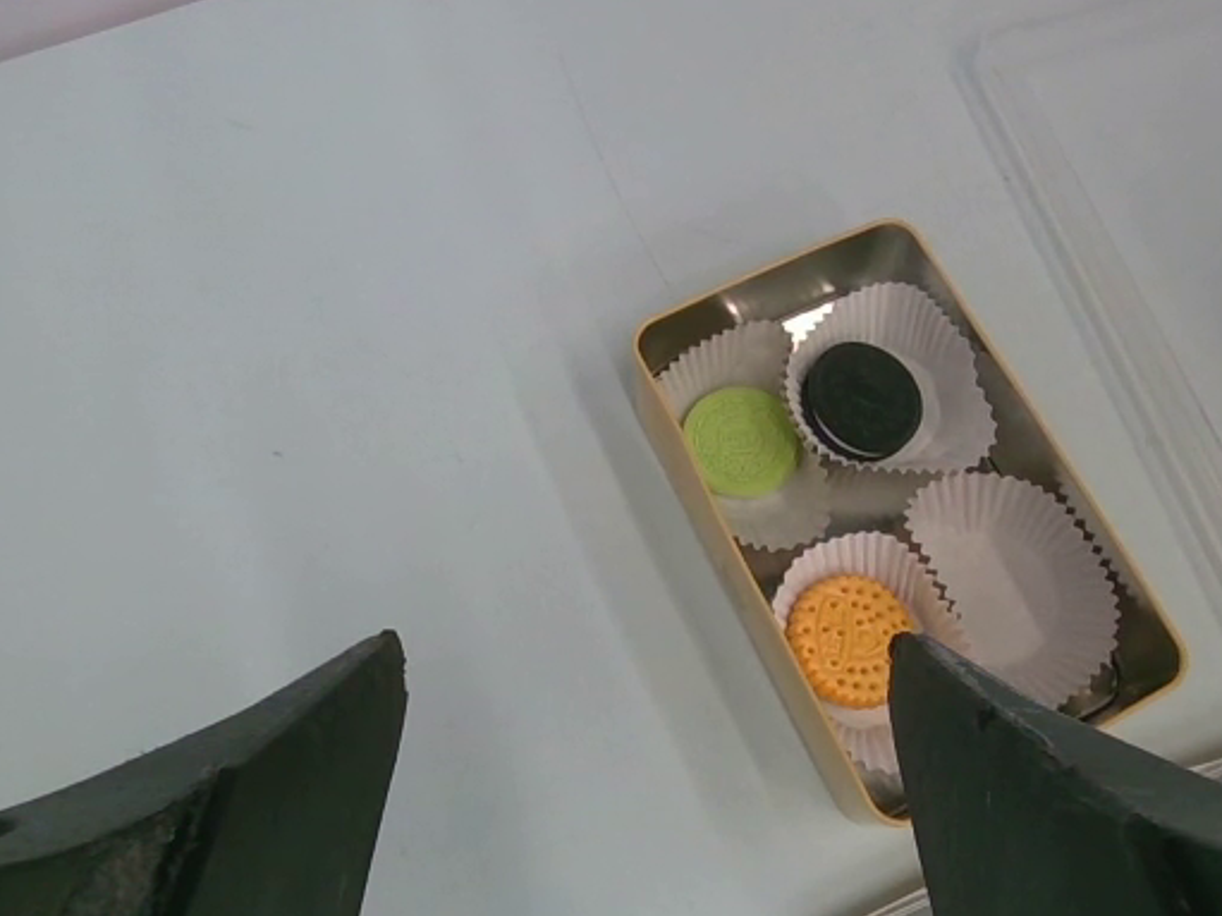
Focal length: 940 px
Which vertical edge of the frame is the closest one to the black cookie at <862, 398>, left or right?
right
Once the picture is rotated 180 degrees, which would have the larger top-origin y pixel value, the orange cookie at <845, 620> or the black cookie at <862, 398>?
the black cookie
